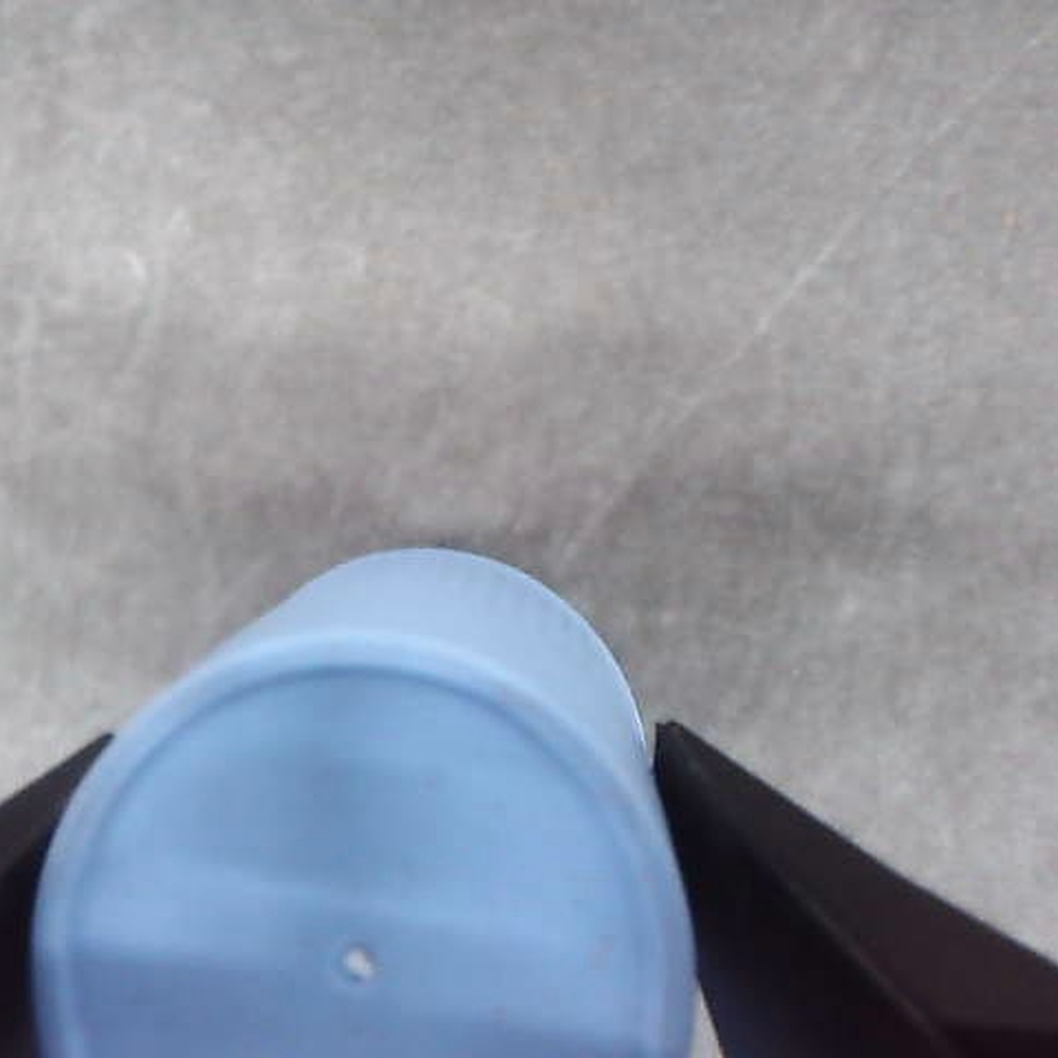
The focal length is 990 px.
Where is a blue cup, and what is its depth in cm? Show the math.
Position in the image: (378, 836)
Edges: (71, 803), (657, 803)
Size in pixels = 657 − 71 = 586 px
Physical size ≈ 5.2 cm
Depth = focal length × physical size ÷ size in pixels = 990 × 5.2 ÷ 586 = 8.8 cm
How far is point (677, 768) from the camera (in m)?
0.114
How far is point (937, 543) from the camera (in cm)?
18.4
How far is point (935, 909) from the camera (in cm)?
8.3
